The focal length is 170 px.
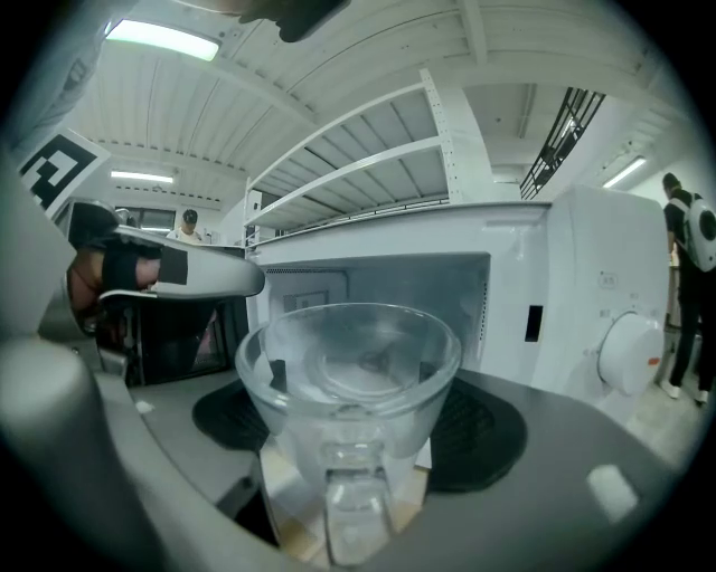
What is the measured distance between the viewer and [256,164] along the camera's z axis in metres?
2.431

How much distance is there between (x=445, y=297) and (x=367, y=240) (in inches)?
10.75

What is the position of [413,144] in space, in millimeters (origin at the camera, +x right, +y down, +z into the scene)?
(256, -610, 599)

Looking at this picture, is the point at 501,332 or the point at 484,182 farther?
the point at 484,182

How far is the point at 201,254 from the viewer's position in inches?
3.02

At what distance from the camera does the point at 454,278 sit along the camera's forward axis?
30.9 cm

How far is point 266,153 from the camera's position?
221.0 centimetres

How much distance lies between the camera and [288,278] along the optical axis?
11.41 inches

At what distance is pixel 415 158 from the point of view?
0.684m

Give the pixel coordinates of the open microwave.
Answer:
[582,302]

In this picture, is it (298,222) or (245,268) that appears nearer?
(245,268)

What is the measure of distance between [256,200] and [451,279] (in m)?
6.095

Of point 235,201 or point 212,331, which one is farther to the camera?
point 235,201

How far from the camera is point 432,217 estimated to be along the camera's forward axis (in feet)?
0.338

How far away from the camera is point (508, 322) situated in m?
0.084

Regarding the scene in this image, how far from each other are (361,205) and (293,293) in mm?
1230

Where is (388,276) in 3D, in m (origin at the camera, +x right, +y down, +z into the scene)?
(0.079, -0.016, 0.393)

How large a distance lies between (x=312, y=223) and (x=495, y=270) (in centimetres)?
190.3
